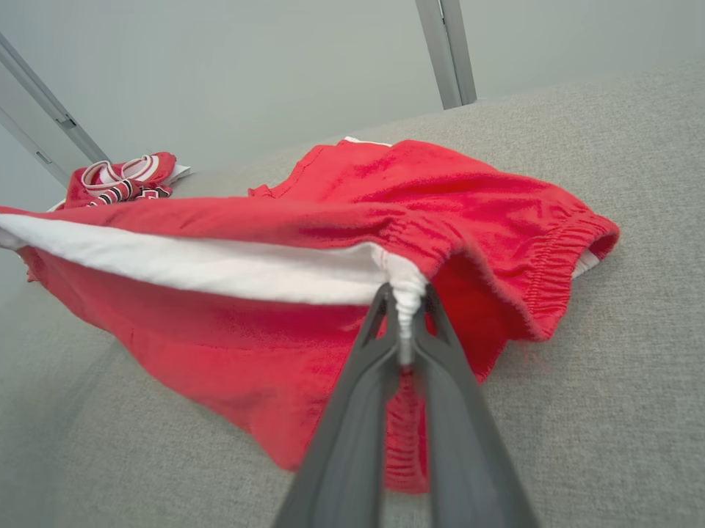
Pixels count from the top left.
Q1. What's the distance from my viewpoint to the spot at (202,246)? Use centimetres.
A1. 14.8

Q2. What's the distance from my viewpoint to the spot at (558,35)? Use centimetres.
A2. 55.5

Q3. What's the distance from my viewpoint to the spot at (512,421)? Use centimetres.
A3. 14.5

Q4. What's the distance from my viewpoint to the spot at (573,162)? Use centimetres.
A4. 22.9

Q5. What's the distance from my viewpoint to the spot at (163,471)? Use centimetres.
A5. 21.1

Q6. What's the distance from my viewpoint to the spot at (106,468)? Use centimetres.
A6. 23.2

